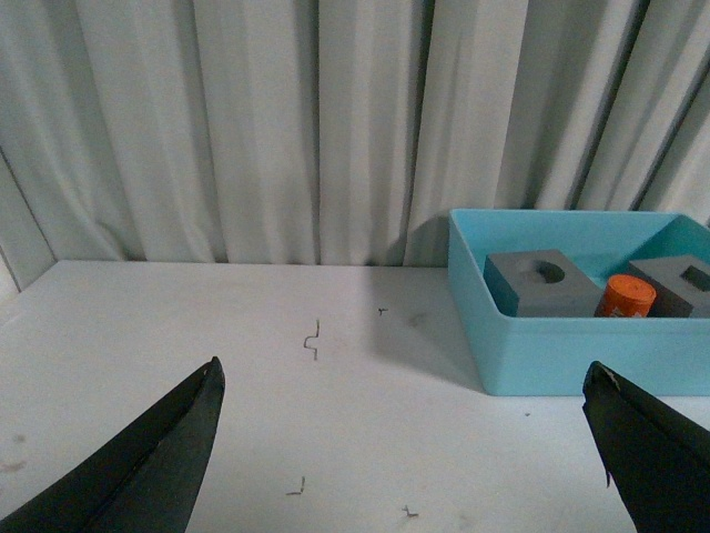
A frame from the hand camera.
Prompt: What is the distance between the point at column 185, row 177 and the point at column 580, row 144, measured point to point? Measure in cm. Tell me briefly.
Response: My estimate is 50.4 cm.

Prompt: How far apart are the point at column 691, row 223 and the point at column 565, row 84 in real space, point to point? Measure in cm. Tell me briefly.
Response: They're about 24.8 cm apart.

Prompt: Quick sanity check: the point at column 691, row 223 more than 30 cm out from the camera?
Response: Yep.

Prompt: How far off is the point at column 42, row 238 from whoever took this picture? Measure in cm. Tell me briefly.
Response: Roughly 62.8 cm.

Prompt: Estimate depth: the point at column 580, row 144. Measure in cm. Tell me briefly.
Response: Depth: 55.0 cm.

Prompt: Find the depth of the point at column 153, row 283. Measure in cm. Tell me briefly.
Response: 60.3 cm or so.

